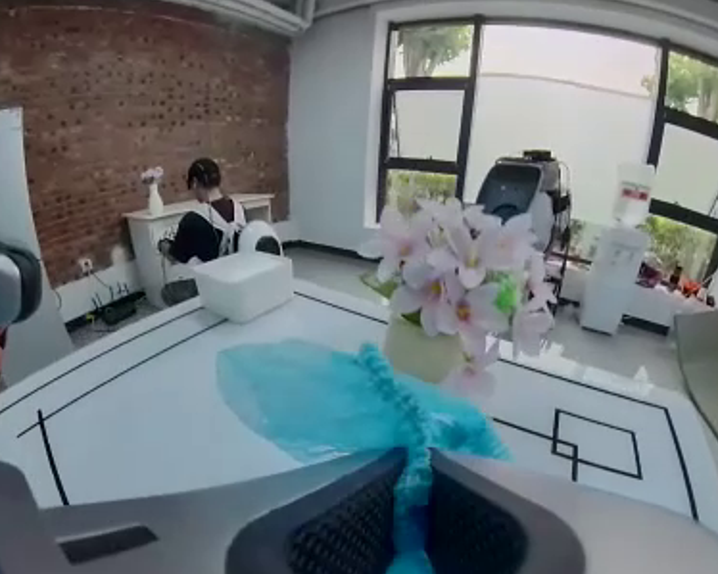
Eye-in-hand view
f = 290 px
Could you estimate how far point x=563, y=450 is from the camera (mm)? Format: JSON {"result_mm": 207}
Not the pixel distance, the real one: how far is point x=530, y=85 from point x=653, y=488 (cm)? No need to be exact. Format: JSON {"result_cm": 309}
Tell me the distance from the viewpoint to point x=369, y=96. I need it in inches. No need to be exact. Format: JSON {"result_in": 107}
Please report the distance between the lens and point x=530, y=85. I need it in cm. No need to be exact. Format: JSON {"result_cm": 209}
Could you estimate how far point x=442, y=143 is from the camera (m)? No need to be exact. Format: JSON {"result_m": 2.72}
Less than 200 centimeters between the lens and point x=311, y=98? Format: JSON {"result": false}
